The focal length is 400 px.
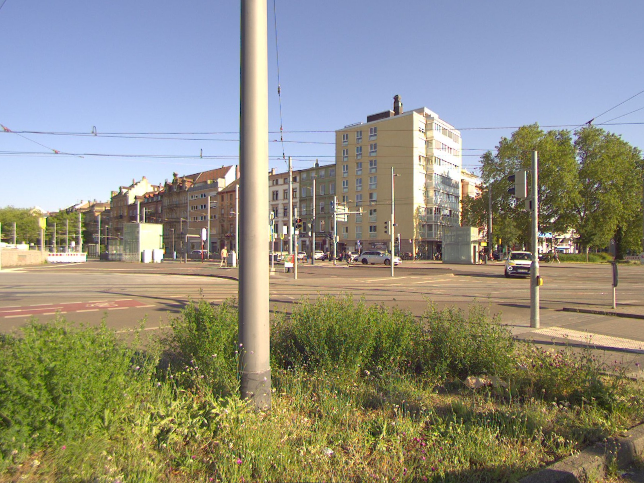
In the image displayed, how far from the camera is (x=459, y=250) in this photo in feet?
154

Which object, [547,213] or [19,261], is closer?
[19,261]

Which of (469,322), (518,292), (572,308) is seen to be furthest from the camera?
(518,292)

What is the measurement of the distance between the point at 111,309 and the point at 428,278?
47.6 feet

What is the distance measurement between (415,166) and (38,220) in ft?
170

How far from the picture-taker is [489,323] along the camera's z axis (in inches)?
328

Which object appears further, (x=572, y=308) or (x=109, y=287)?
(x=109, y=287)

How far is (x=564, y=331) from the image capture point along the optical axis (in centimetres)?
752

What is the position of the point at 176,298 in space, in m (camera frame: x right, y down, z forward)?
(-4.35, 1.62, 11.70)

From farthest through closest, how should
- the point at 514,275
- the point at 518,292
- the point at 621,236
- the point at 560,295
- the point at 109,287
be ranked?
the point at 621,236 > the point at 514,275 > the point at 109,287 > the point at 518,292 > the point at 560,295

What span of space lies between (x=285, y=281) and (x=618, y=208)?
70286 millimetres

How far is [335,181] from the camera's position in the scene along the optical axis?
73122mm

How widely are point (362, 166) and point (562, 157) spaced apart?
2932cm

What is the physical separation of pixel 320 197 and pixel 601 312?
67028mm

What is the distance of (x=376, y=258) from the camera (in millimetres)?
41039

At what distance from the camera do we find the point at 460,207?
211ft

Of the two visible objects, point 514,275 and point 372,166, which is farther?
point 372,166

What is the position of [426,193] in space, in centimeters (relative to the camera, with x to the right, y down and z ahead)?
(1741, -768, 6716)

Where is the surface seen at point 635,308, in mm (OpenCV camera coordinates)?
(7503, 1530, 9709)

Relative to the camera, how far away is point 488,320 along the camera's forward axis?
29.1 ft

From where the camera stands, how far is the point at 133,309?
373 inches

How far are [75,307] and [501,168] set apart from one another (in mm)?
67364

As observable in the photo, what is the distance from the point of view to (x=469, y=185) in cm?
7990
